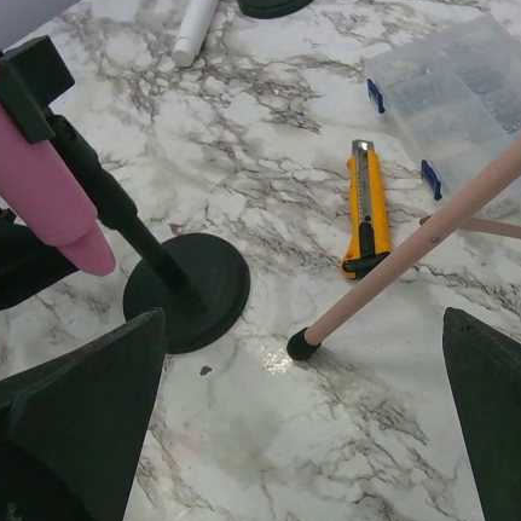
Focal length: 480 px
Suppose the pink microphone @ <30, 177> stays put and the yellow-and-black utility knife @ <369, 249> is blown toward it. Would the yellow-and-black utility knife @ <369, 249> drift to the right in the photo?
=> no
Which way should the camera pan to push the pink microphone @ <30, 177> out of the frame as quickly as possible: right or left?
=> right
Hand placement for shoving the yellow-and-black utility knife @ <369, 249> toward the gripper: left or right side of it, from the camera's view?
=> right
